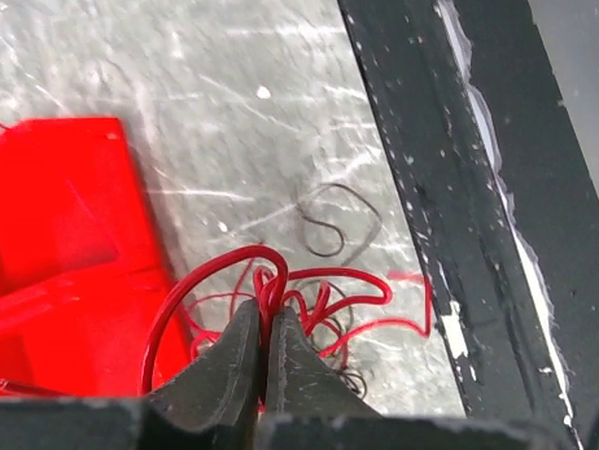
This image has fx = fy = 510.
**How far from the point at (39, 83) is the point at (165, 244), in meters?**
0.186 meters

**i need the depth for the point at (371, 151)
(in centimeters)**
36.9 centimeters

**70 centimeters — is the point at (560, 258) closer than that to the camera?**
yes

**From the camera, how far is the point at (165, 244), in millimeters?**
405 millimeters

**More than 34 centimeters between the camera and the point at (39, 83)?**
yes

